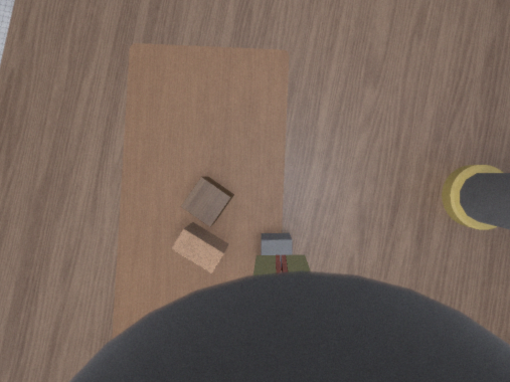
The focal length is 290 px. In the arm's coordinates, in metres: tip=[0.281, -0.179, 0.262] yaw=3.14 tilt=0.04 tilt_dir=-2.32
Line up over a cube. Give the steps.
Cube: pixel (276, 244)
Going straight down, the gripper lands at: (270, 207)
Gap right in the picture: about 0.005 m
Gap up in the picture: about -0.042 m
Picture right, in the arm's axes = (cos(yaw), sin(yaw)) = (cos(3.14), sin(3.14)) = (-1.000, 0.002)
Picture up, in the arm's axes = (-sin(yaw), cos(yaw)) = (-0.002, -1.000)
Move = gap right * picture right + gap up * picture up = 0.005 * (-1.000, 0.002) + (-0.042) * (-0.002, -1.000) = (-0.005, 0.042) m
Goal = tip + move = (0.281, -0.179) + (-0.005, 0.042) = (0.276, -0.137) m
Length of the move = sqrt((-0.005)^2 + 0.042^2) = 0.042 m
Lined up already (within 0.02 m)? 0.042 >= 0.02, so no
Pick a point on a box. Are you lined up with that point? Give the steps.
Box: pixel (200, 246)
Going straight down, the gripper lands at: (270, 207)
Gap right in the picture: about -0.090 m
Gap up in the picture: about -0.041 m
Picture right, in the arm's axes = (cos(yaw), sin(yaw)) = (cos(3.14), sin(3.14)) = (-1.000, 0.002)
Picture up, in the arm's axes = (-sin(yaw), cos(yaw)) = (-0.002, -1.000)
Move = gap right * picture right + gap up * picture up = -0.090 * (-1.000, 0.002) + (-0.041) * (-0.002, -1.000) = (0.090, 0.041) m
Goal = tip + move = (0.281, -0.179) + (0.090, 0.041) = (0.371, -0.138) m
Length of the move = sqrt(0.090^2 + 0.041^2) = 0.099 m
Lined up (within 0.02 m)? 0.099 >= 0.02, so no
